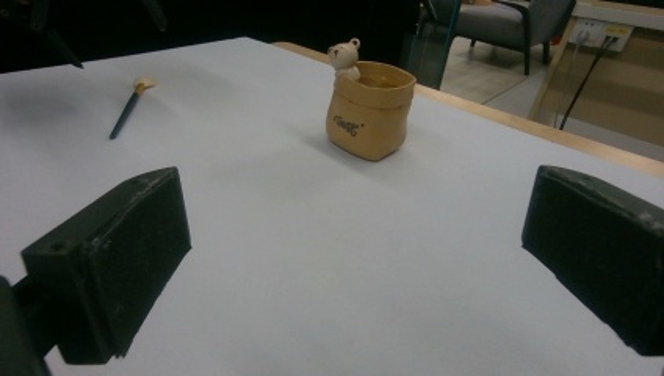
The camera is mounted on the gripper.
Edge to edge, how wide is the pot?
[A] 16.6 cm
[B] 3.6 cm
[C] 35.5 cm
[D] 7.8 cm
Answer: [D] 7.8 cm
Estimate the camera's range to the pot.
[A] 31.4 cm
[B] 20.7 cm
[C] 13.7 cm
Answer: [A] 31.4 cm
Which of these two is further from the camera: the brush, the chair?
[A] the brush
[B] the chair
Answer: [B] the chair
